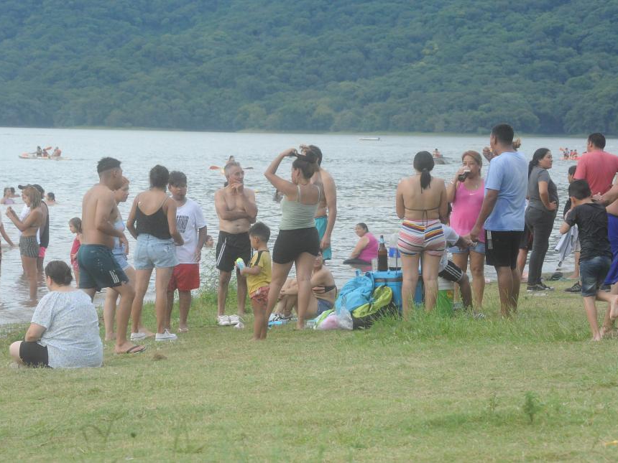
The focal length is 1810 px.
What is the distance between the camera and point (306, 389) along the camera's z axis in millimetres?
11622

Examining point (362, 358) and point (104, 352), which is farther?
point (104, 352)

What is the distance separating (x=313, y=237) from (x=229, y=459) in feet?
25.3

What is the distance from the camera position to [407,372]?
40.2ft

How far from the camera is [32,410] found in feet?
36.6

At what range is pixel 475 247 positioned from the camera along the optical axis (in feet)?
59.6

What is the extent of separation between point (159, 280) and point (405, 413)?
24.2 feet

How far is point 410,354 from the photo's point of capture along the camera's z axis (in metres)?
13.7

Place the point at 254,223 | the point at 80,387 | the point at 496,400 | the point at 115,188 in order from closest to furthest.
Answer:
the point at 496,400
the point at 80,387
the point at 115,188
the point at 254,223

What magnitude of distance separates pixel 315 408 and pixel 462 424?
4.29 ft

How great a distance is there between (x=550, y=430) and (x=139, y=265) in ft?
28.2

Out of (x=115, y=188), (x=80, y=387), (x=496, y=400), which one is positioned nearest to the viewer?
(x=496, y=400)

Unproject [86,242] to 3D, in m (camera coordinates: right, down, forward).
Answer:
(-1.90, 0.10, 15.44)

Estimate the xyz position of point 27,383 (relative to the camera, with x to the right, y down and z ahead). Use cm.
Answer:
(-200, 108, 1287)

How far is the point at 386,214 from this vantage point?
195 feet

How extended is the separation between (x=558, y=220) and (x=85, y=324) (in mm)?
40302

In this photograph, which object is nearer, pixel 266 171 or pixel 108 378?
pixel 108 378

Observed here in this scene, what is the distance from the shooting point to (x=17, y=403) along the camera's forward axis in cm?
1167

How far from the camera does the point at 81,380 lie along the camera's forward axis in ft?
42.3

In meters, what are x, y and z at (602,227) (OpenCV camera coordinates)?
(2.24, -0.03, 13.85)

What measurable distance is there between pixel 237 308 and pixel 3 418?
11689 millimetres

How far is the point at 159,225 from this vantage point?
1666cm

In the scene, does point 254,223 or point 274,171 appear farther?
point 254,223
